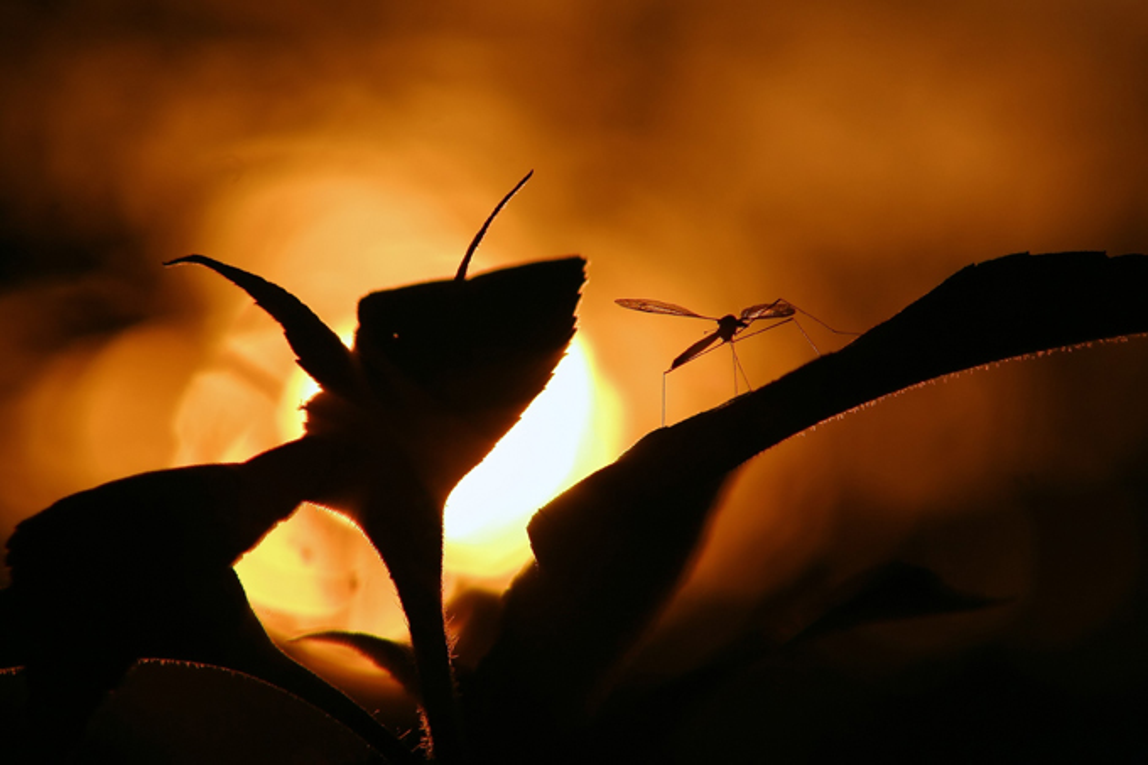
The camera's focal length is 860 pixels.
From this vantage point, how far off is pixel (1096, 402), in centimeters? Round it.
13 cm
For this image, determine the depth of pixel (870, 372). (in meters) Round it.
0.04 m
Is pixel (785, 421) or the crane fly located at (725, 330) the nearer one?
pixel (785, 421)
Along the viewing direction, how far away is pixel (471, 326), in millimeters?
42 mm
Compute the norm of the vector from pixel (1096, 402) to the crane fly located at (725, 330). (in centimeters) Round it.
6 cm
